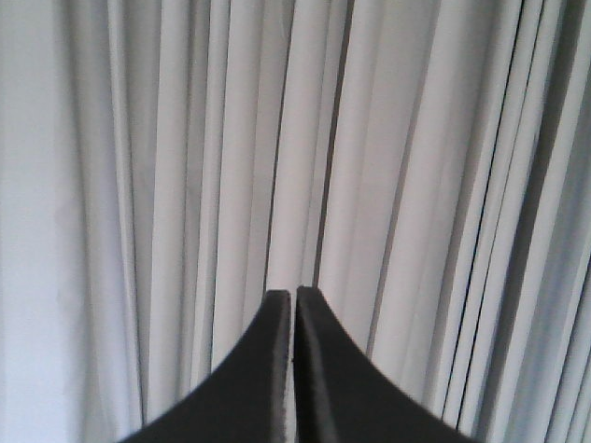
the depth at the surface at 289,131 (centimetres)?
It's about 91 cm away.
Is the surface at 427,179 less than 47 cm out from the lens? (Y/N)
N
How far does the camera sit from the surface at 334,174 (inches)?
37 in, roughly.
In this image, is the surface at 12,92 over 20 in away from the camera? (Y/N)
Y
